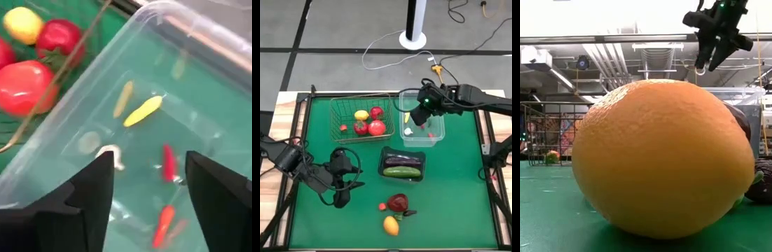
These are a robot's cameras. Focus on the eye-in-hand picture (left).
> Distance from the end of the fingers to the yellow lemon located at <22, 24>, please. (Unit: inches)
13.0 in.
